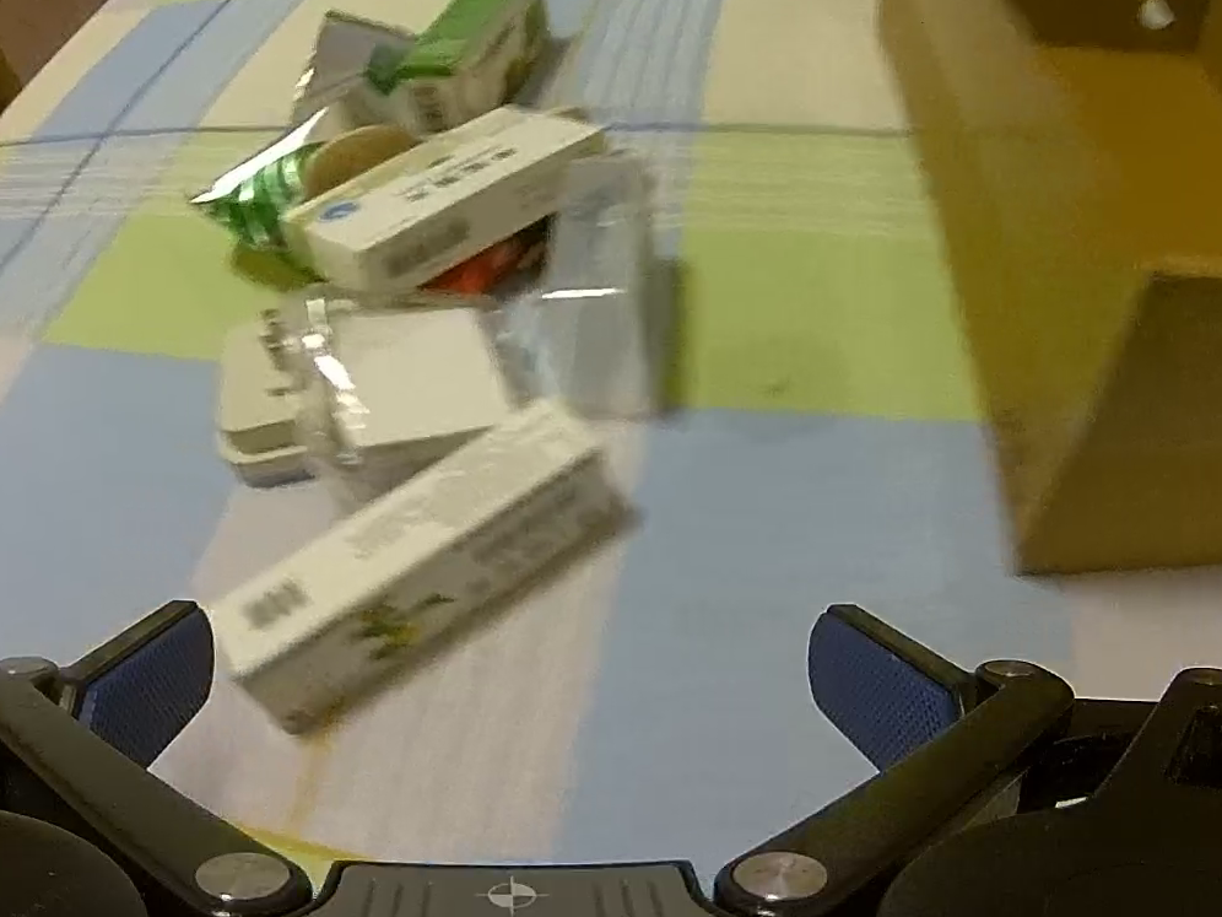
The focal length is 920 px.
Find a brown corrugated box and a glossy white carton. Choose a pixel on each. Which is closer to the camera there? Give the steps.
Brown corrugated box: at (1163, 402), depth ≈ 18.5 cm
Glossy white carton: at (420, 567), depth ≈ 25.5 cm
Comparison: 18.5 < 25.5
Closer: brown corrugated box
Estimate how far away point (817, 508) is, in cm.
28.5
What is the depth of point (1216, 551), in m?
0.228
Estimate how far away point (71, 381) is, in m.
0.387
